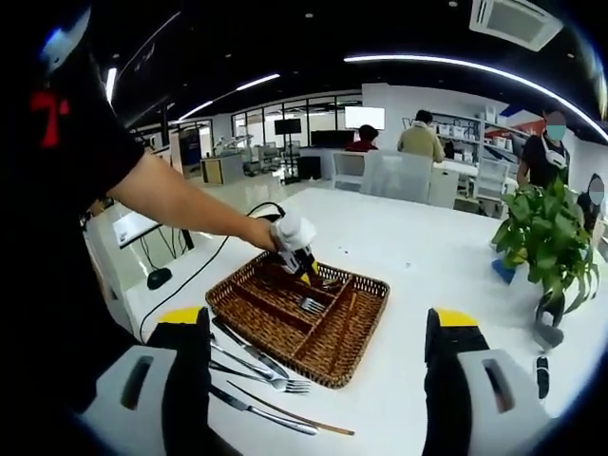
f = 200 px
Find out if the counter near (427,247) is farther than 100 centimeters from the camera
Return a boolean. false
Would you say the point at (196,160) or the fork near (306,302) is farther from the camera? the point at (196,160)
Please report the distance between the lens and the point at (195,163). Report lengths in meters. 5.742 meters
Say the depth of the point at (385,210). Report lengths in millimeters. 922 millimeters
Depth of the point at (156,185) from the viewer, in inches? 9.1 inches
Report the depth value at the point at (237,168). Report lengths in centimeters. 513.0 centimeters
